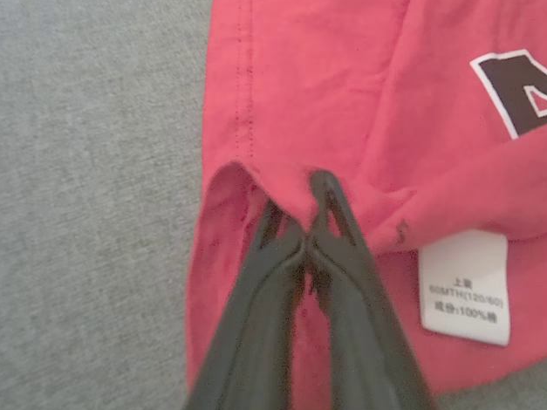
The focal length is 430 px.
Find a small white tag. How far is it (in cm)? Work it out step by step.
Location: (462, 263)
Edges: (462, 232), (465, 337)
Span in pixels = √((465 − 462)² + (337 − 232)²) = 105 px
Physical span ≈ 2.9 cm
Depth = focal length × physical span / span in pixels = 430 × 2.9 / 105 = 11.9 cm
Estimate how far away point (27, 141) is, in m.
0.142
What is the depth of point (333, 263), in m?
0.077
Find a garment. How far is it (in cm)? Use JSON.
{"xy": [539, 54], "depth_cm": 18.3}
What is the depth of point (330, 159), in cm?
14.7
